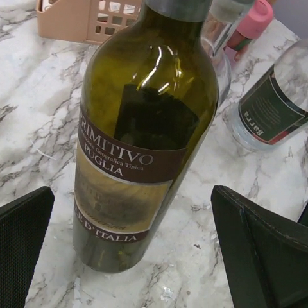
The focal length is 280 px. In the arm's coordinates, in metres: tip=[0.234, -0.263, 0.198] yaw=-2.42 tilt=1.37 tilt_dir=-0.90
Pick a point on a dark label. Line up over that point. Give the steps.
Dark label: pixel (271, 106)
Spot straight below the gripper: (127, 198)
Offset right in the picture ≈ 0.197 m
Offset up in the picture ≈ 0.166 m
Picture right, in the arm's axes = (cos(yaw), sin(yaw)) = (cos(-2.42), sin(-2.42)) = (-0.751, -0.661)
Picture up, in the arm's axes = (-sin(yaw), cos(yaw)) = (0.661, -0.751)
Move = offset right × picture right + offset up × picture up = 0.197 × (-0.751, -0.661) + 0.166 × (0.661, -0.751) = (-0.038, -0.255) m
New position = tip + move = (0.234, -0.263) + (-0.038, -0.255) = (0.196, -0.518) m
Length of the move = √((-0.038)² + (-0.255)²) = 0.258 m
Lined up before the move (within 0.02 m)? 0.258 ≥ 0.02, so no
